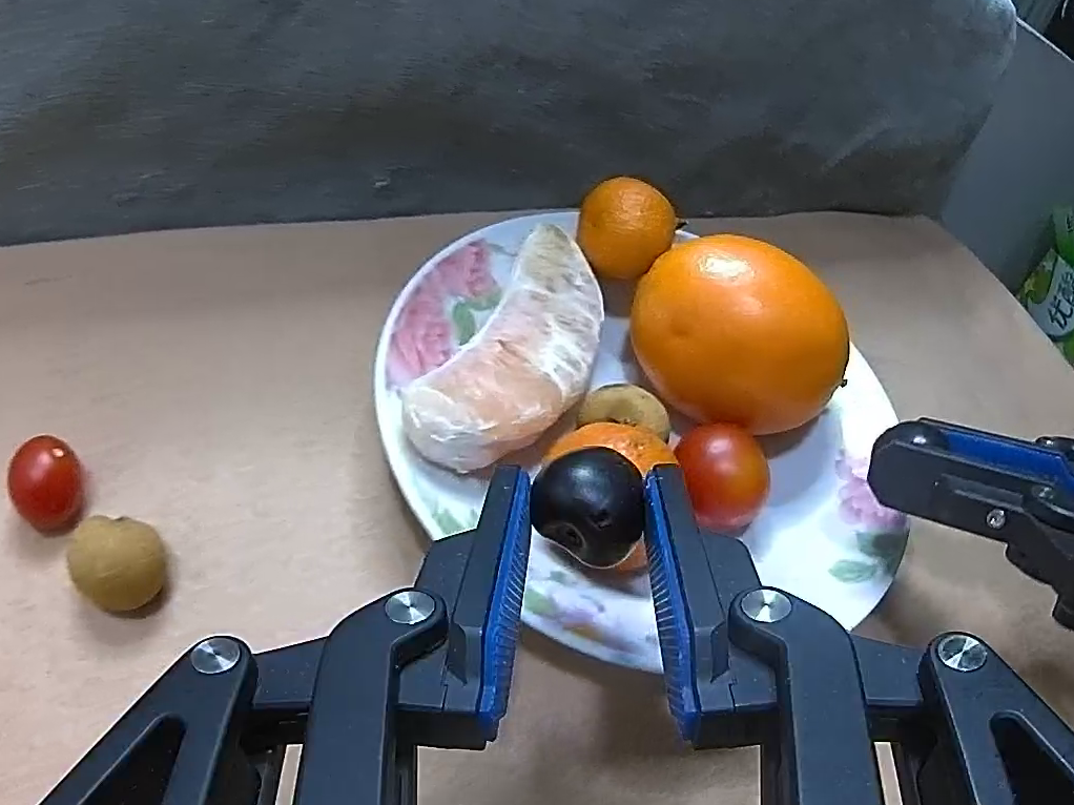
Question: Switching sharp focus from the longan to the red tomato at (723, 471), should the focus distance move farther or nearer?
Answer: farther

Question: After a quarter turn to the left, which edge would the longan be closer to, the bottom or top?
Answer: bottom

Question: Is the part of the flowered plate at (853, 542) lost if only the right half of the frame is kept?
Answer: no

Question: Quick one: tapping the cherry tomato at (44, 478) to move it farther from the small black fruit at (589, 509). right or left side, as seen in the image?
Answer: right

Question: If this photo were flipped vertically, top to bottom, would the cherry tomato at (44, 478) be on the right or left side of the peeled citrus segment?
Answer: left

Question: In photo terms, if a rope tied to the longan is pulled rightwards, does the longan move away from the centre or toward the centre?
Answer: toward the centre

